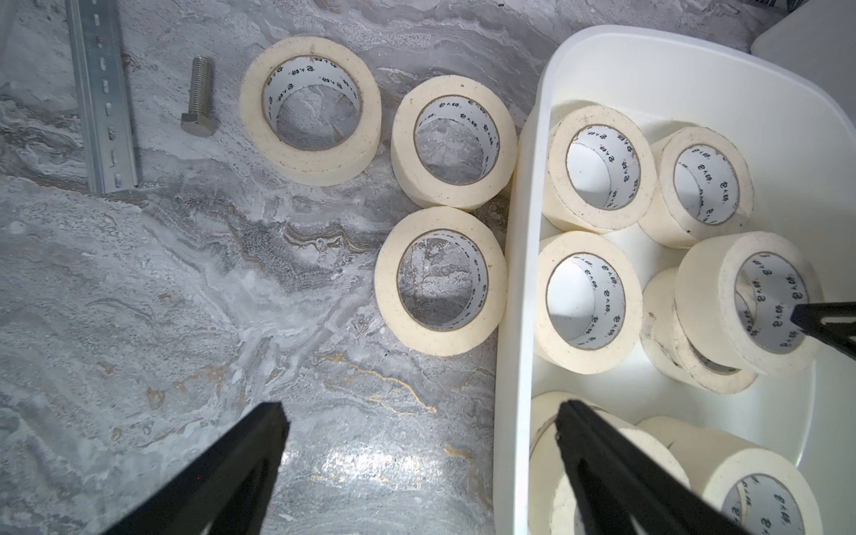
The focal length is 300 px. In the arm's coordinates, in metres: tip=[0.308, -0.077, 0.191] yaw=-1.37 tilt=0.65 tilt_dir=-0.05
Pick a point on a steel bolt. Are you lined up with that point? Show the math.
Steel bolt: at (197, 123)
Spot straight below the gripper: (386, 344)
Offset right in the image ≈ -0.159 m
Offset up in the image ≈ 0.173 m
Image right, in the arm's axes = (cos(yaw), sin(yaw)) = (cos(-1.37), sin(-1.37)) = (0.199, -0.980)
Image up, in the arm's axes = (-sin(yaw), cos(yaw)) = (0.980, 0.199)
Move = offset right × image right + offset up × image up = -0.159 × (0.199, -0.980) + 0.173 × (0.980, 0.199) = (0.138, 0.190) m
New position = tip + move = (0.308, -0.077) + (0.138, 0.190) = (0.446, 0.113) m
Length of the move = √(0.138² + 0.190²) = 0.235 m
Lined up (within 0.02 m)? 0.235 ≥ 0.02, so no
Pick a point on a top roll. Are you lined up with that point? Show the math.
Top roll: at (301, 62)
Spot straight below the gripper: (386, 344)
Offset right in the image ≈ -0.077 m
Offset up in the image ≈ 0.228 m
Image right, in the arm's axes = (cos(yaw), sin(yaw)) = (cos(-1.37), sin(-1.37)) = (0.199, -0.980)
Image up, in the arm's axes = (-sin(yaw), cos(yaw)) = (0.980, 0.199)
Move = offset right × image right + offset up × image up = -0.077 × (0.199, -0.980) + 0.228 × (0.980, 0.199) = (0.208, 0.121) m
New position = tip + move = (0.308, -0.077) + (0.208, 0.121) = (0.516, 0.044) m
Length of the move = √(0.208² + 0.121²) = 0.241 m
Lined up (within 0.02 m)? 0.241 ≥ 0.02, so no
